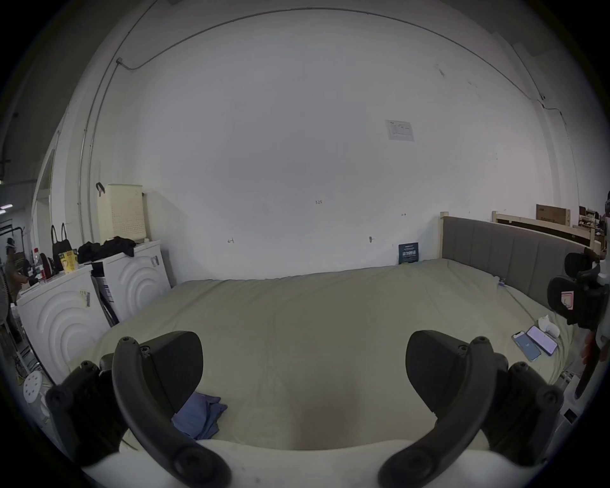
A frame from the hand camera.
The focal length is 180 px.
Work out how far the spot at (253, 297) is from the camera's viewpoint.
1: 14.3 feet
2: 1.4 feet
3: 6.5 feet
4: 3.0 feet
=> 4
Range to the spot at (303, 220)?
1: 5.6 feet
2: 4.0 feet
=> 2
quick q: the spot at (301, 259) under 10 feet from the cam?
1: No
2: Yes
=> 2
Does the spot at (241, 209) or the spot at (359, 352) sit farther from the camera?
1: the spot at (241, 209)
2: the spot at (359, 352)
=> 1
